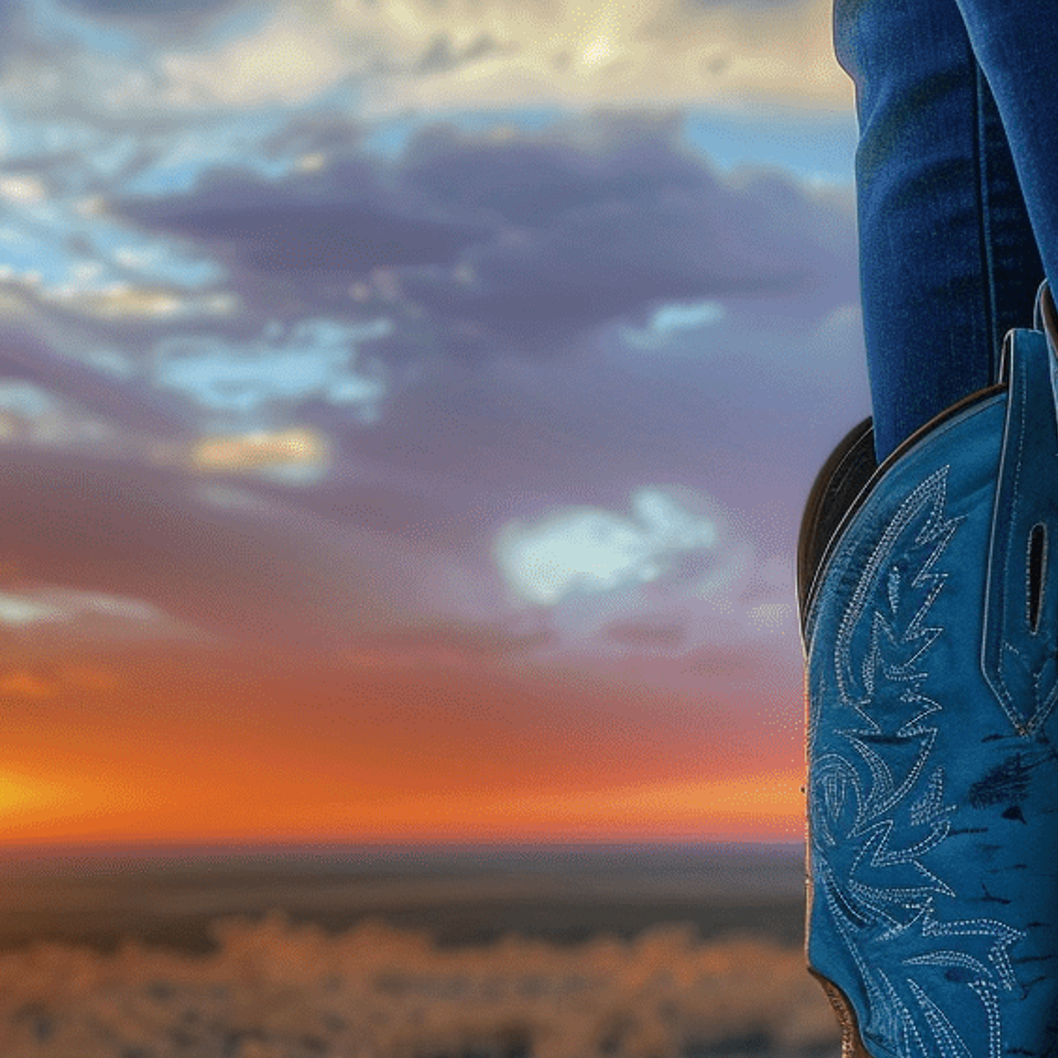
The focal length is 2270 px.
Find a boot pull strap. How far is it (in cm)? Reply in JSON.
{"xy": [1027, 548], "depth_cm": 62.0}
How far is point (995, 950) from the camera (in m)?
0.61
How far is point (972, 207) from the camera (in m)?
0.64
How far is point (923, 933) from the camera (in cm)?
62.3
